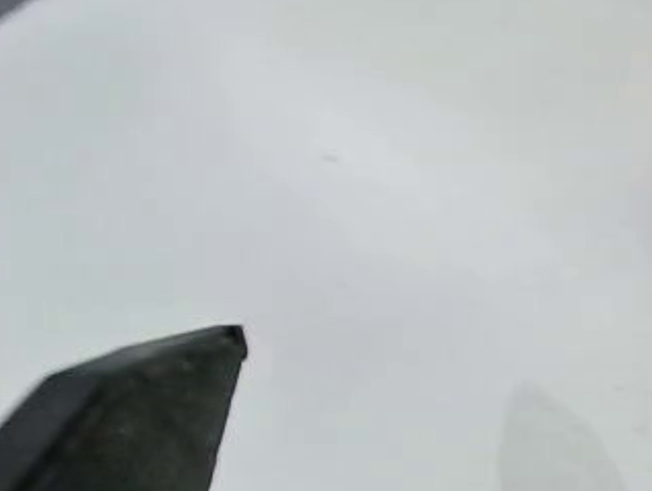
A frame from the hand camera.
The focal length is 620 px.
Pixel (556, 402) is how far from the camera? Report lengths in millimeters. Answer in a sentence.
Pixel (556, 402) is at a depth of 158 mm.
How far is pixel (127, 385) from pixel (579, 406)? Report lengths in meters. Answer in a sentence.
The distance from pixel (127, 385) to pixel (579, 406) is 0.124 m.
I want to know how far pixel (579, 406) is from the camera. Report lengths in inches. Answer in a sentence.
Pixel (579, 406) has a depth from the camera of 6.1 in.
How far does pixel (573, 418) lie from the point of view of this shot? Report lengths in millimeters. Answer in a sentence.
Pixel (573, 418) has a depth from the camera of 153 mm.
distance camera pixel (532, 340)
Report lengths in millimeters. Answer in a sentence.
Measured from the camera, pixel (532, 340) is 173 mm away.
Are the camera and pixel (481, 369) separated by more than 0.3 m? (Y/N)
N
